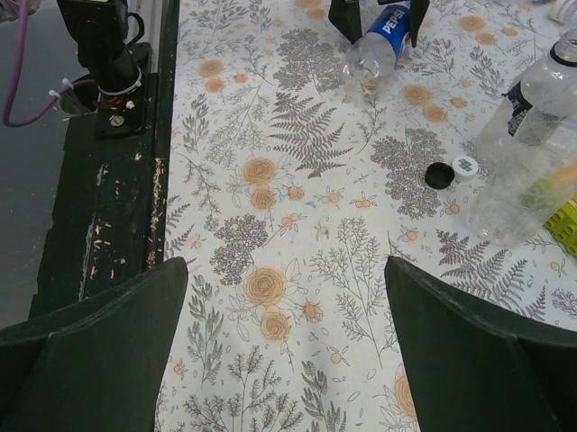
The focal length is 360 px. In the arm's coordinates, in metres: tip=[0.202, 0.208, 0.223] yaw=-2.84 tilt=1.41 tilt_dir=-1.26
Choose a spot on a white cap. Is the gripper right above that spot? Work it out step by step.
White cap: at (465, 166)
Spot straight below the gripper: (302, 355)
Gap right in the image ≈ 0.189 m
Gap up in the image ≈ 0.196 m
Image right, in the arm's axes = (cos(yaw), sin(yaw)) = (cos(-2.84), sin(-2.84)) = (-0.955, -0.297)
Image up, in the arm's axes = (-sin(yaw), cos(yaw)) = (0.297, -0.955)
Move = gap right × image right + gap up × image up = 0.189 × (-0.955, -0.297) + 0.196 × (0.297, -0.955) = (-0.122, -0.243) m
Goal = tip + move = (0.202, 0.208) + (-0.122, -0.243) = (0.080, -0.035) m
Length of the move = √((-0.122)² + (-0.243)²) = 0.272 m
Lined up (within 0.02 m)? 0.272 ≥ 0.02, so no
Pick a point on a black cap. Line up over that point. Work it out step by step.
Black cap: at (439, 175)
Spot straight below the gripper: (302, 355)
Gap right in the image ≈ 0.161 m
Gap up in the image ≈ 0.192 m
Image right, in the arm's axes = (cos(yaw), sin(yaw)) = (cos(-2.84), sin(-2.84)) = (-0.955, -0.297)
Image up, in the arm's axes = (-sin(yaw), cos(yaw)) = (0.297, -0.955)
Move = gap right × image right + gap up × image up = 0.161 × (-0.955, -0.297) + 0.192 × (0.297, -0.955) = (-0.097, -0.231) m
Goal = tip + move = (0.202, 0.208) + (-0.097, -0.231) = (0.105, -0.023) m
Length of the move = √((-0.097)² + (-0.231)²) = 0.251 m
Lined up before the move (within 0.02 m)? 0.251 ≥ 0.02, so no
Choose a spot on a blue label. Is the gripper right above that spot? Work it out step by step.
Blue label: at (393, 22)
Spot straight below the gripper: (302, 355)
Gap right in the image ≈ 0.128 m
Gap up in the image ≈ 0.394 m
Image right, in the arm's axes = (cos(yaw), sin(yaw)) = (cos(-2.84), sin(-2.84)) = (-0.955, -0.297)
Image up, in the arm's axes = (-sin(yaw), cos(yaw)) = (0.297, -0.955)
Move = gap right × image right + gap up × image up = 0.128 × (-0.955, -0.297) + 0.394 × (0.297, -0.955) = (-0.005, -0.414) m
Goal = tip + move = (0.202, 0.208) + (-0.005, -0.414) = (0.197, -0.206) m
Length of the move = √((-0.005)² + (-0.414)²) = 0.414 m
Lined up (within 0.02 m)? 0.414 ≥ 0.02, so no
